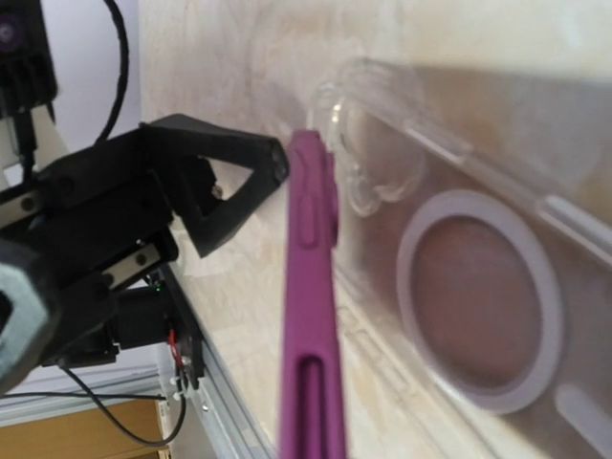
**how far apart the spot at (49, 402) and the spot at (419, 412)
[m]**
0.739

**Estimate how far from the lens the spot at (49, 402) is. [m]**
0.699

**What's the camera depth reading for the spot at (60, 72), in m?**
0.565

**What's the distance from my viewpoint to the spot at (419, 412), in m?**
0.143

**How far does the spot at (341, 158) lie from the point of view of this shot, in m?**
0.166

**From where this photo was taken, how far away is the spot at (578, 372), in m?**
0.090

**distance from camera to the spot at (148, 310), in m?**
0.473

